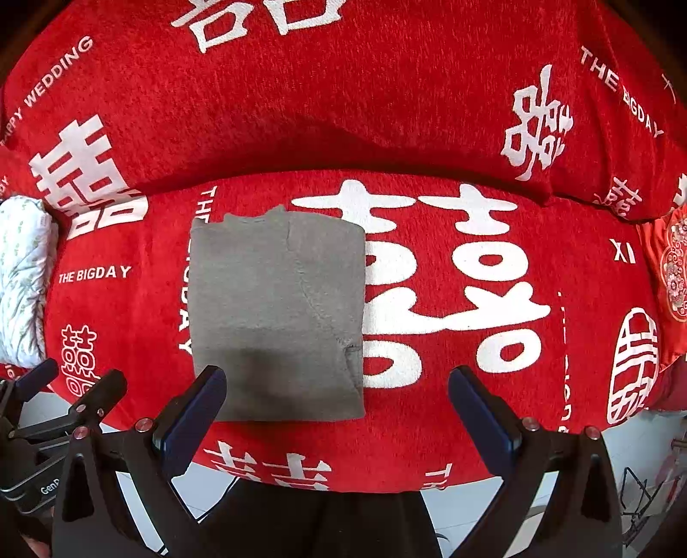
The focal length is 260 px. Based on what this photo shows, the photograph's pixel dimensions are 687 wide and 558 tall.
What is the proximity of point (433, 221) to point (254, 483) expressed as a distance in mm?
530

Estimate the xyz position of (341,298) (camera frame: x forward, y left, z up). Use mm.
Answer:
(308, -4, -8)

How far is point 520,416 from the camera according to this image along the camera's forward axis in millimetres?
293

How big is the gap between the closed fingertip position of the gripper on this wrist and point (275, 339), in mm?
184

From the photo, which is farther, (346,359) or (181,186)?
(181,186)

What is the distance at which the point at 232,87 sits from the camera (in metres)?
0.25

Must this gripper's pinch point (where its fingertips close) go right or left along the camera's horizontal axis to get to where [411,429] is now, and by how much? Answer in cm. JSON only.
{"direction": "right", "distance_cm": 9.5}

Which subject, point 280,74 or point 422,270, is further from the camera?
point 422,270

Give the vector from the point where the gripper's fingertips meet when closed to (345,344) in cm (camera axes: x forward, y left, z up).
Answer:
(14.9, -0.6, -1.9)

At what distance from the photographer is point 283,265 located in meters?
0.32

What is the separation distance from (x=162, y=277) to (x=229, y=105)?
304mm

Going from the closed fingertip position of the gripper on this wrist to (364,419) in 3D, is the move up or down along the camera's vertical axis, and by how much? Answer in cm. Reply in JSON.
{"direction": "down", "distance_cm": 12.9}

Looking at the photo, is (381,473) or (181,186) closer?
(381,473)

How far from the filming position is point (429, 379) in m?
0.32

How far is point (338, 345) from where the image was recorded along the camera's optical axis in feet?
0.94

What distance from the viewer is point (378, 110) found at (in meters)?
0.28

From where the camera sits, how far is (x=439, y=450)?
0.978 ft

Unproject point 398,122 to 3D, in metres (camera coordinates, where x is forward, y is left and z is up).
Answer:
(0.297, -0.080, 0.227)

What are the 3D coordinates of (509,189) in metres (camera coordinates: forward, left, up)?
(0.392, -0.317, 0.190)

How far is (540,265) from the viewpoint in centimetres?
35.5

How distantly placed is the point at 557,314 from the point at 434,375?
10.08 inches

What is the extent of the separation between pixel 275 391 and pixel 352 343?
108 millimetres

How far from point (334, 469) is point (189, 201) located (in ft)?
1.72

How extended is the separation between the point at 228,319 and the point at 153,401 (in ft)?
0.80

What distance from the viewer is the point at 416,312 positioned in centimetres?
34.2
